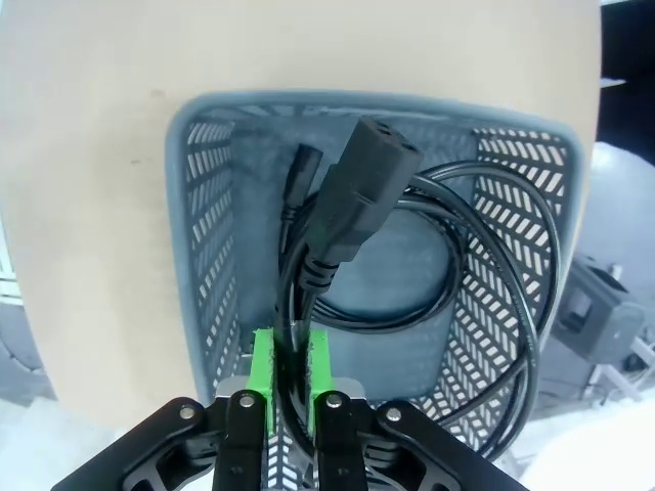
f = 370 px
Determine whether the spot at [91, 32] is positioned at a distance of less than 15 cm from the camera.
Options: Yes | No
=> No
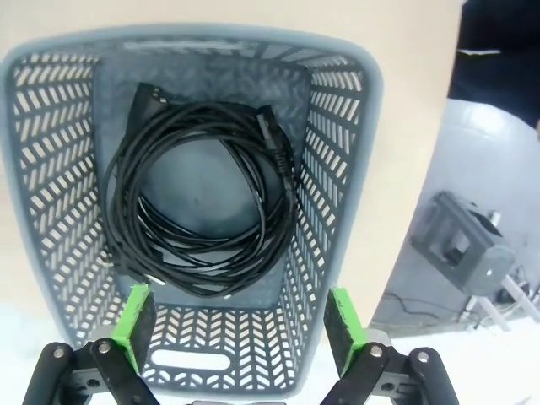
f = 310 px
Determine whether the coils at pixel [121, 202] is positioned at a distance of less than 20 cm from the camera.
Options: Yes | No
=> No
